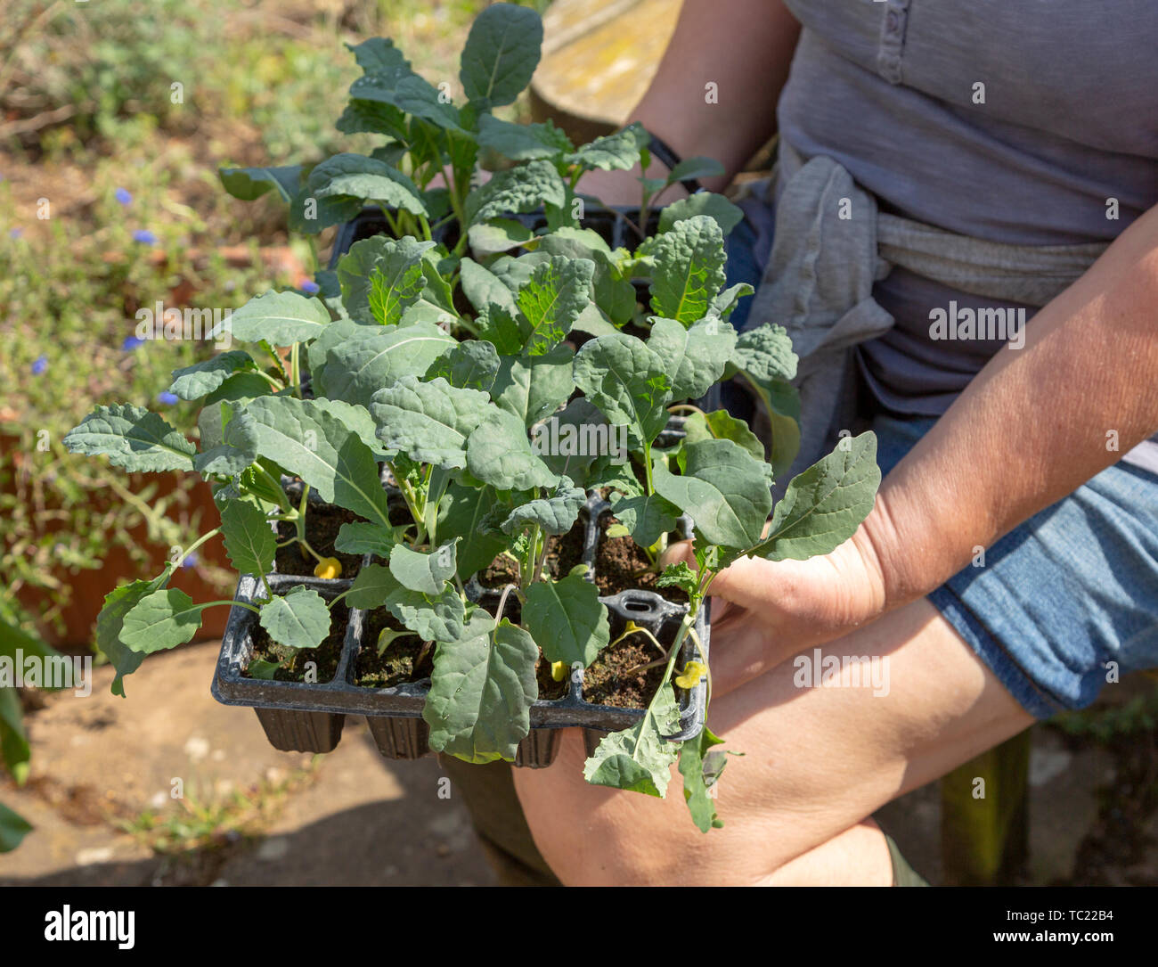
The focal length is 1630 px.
Input: how big is the crinkled green leaf at pixel (320, 453) lengthwise
Output: 8.2cm
Input: Depth estimate for the seedling tray at pixel (406, 702), please.
Output: 75.3cm
Input: Compute the depth of the crinkled green leaf at pixel (320, 453) in camera coordinates.
Output: 73.9cm
